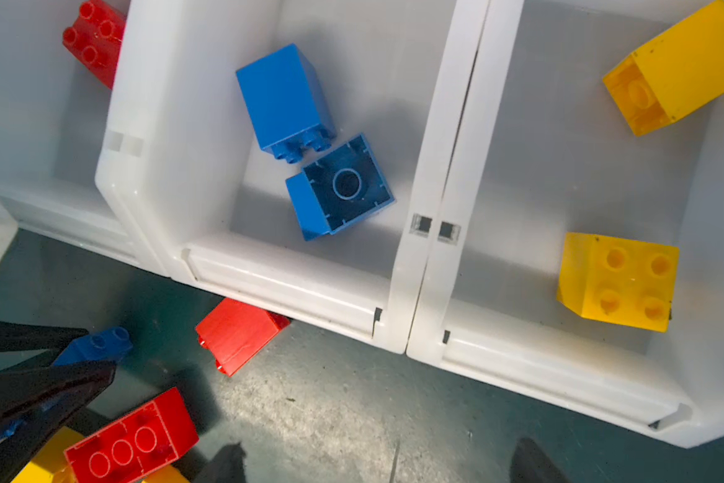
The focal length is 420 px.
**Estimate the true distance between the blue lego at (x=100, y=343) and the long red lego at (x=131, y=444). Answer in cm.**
Approx. 5.4 cm.

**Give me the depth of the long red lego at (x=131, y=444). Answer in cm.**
Approx. 22.7 cm.

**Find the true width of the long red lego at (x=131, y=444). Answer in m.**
Approx. 0.032 m.

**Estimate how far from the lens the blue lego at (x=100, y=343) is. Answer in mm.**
Approx. 225 mm.

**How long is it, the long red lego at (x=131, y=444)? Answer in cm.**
Approx. 6.9 cm.

